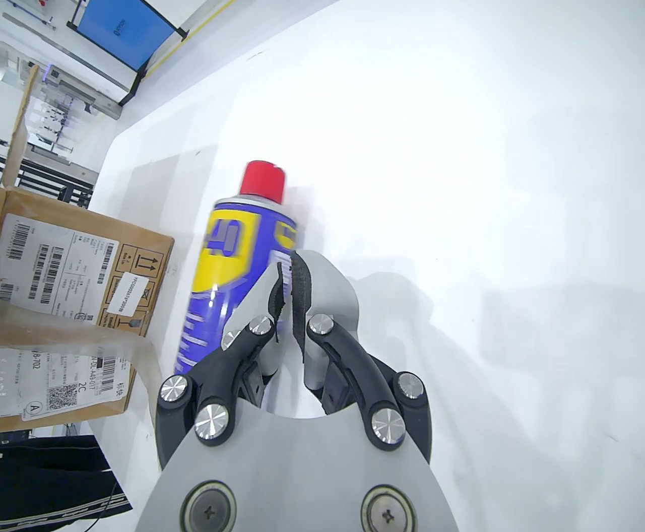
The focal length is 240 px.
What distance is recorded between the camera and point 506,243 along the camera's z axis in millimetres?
116

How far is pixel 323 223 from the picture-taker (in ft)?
0.605

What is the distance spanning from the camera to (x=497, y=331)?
0.111 metres

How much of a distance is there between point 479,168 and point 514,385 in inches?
4.40

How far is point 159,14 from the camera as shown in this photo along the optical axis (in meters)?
2.497

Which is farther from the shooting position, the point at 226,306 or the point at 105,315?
the point at 105,315

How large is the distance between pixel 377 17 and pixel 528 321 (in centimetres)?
25.9

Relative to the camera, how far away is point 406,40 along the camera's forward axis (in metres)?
0.173

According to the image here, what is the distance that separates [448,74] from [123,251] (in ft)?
1.134

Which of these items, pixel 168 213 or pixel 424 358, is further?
pixel 168 213

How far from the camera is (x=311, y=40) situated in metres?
0.240

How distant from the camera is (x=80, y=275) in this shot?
0.819ft

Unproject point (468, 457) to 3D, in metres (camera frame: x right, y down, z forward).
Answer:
(0.078, 0.092, 0.106)

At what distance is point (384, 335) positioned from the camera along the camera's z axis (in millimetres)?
142

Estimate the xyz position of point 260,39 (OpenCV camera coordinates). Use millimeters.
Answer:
(-311, -1582, 1659)

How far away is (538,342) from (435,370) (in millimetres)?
49

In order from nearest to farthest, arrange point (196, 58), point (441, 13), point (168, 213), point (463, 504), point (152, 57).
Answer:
1. point (463, 504)
2. point (441, 13)
3. point (168, 213)
4. point (196, 58)
5. point (152, 57)

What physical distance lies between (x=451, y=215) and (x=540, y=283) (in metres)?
0.054

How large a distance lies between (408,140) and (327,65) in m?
0.128

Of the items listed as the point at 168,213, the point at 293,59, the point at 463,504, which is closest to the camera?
the point at 463,504

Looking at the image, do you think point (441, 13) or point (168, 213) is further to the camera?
point (168, 213)

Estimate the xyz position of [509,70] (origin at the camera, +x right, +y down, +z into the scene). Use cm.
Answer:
(12.2, -11.2, 12.8)

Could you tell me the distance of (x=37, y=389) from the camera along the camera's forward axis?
0.767 feet
